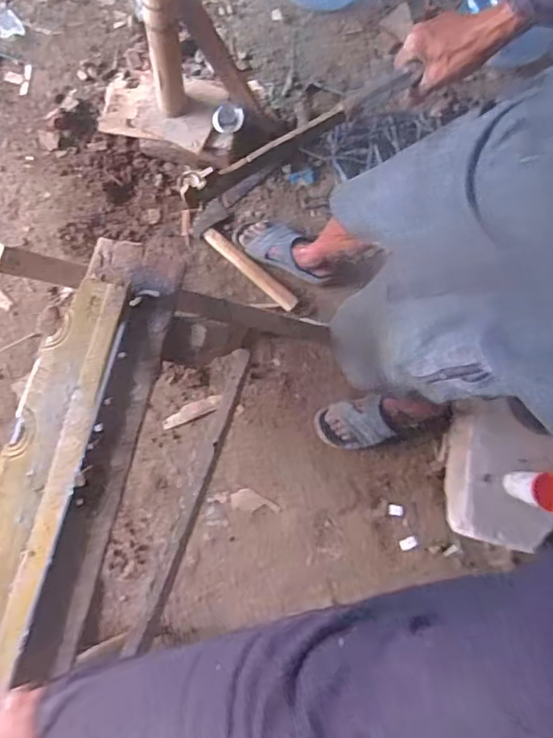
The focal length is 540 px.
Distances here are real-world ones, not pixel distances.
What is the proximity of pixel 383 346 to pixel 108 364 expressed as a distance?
400 mm

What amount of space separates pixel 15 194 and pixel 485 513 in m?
1.433

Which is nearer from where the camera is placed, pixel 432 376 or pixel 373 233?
pixel 432 376

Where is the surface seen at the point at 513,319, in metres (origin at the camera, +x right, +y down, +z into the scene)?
(0.172, -0.046, 0.445)

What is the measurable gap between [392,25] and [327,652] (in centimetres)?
178.2

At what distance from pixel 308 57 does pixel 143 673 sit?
5.383 feet

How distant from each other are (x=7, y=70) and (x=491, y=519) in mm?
1775

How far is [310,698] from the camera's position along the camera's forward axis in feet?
1.203

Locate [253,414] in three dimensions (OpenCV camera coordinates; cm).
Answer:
(-7.2, 9.4, 144.6)

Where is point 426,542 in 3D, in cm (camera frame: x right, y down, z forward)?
(34.9, 39.5, 158.9)

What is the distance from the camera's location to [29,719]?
17.30 inches

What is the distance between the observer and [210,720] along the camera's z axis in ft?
1.271

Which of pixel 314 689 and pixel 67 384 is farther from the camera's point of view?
pixel 67 384

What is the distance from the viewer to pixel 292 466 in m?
1.497

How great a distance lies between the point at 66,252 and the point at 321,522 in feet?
3.145

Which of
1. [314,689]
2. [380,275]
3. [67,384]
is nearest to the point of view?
[314,689]

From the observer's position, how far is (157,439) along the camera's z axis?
1.408 m

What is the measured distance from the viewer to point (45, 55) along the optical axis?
1.398 meters

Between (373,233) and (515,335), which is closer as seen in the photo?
(515,335)

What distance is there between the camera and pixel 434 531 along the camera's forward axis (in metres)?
1.591

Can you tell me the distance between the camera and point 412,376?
761mm

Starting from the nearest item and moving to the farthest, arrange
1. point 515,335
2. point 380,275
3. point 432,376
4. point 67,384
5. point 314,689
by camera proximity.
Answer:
1. point 314,689
2. point 515,335
3. point 67,384
4. point 432,376
5. point 380,275

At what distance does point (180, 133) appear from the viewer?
133.2 centimetres
